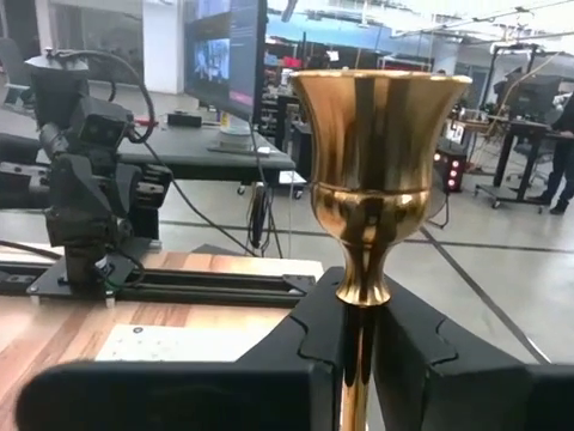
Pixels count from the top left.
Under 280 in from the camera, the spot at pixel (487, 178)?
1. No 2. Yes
2
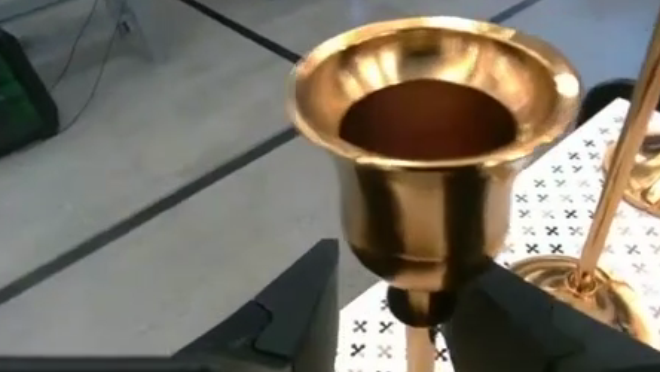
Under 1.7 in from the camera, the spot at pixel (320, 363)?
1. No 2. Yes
1
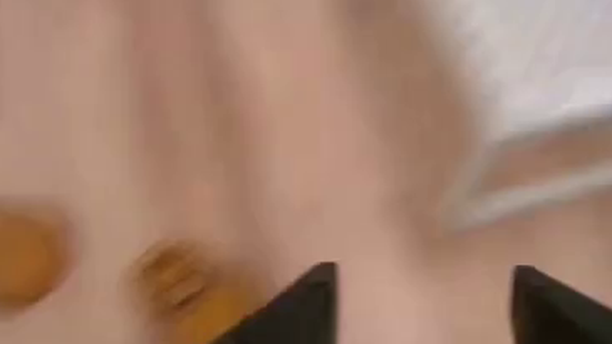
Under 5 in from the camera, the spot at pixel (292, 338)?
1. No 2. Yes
2
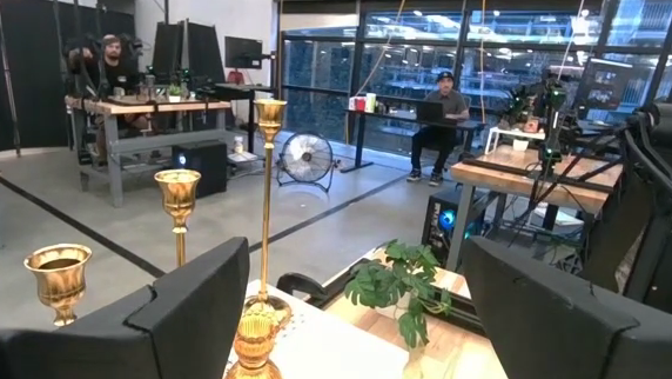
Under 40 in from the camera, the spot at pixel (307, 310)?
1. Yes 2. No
1
